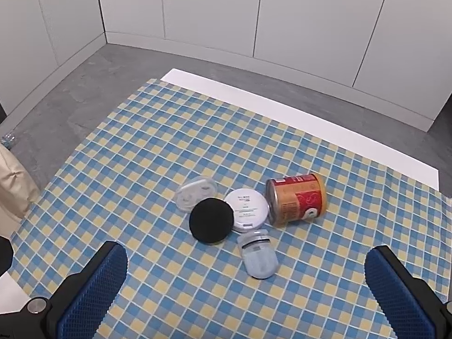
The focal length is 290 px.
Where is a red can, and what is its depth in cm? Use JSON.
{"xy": [294, 198], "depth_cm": 31.0}
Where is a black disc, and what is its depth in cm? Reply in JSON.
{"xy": [212, 217], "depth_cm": 32.0}
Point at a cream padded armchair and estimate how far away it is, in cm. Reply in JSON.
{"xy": [4, 190], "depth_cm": 29.8}
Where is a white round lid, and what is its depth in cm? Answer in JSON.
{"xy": [248, 204], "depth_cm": 33.9}
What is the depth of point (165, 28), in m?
1.246
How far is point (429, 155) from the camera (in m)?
1.074
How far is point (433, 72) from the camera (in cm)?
94.3
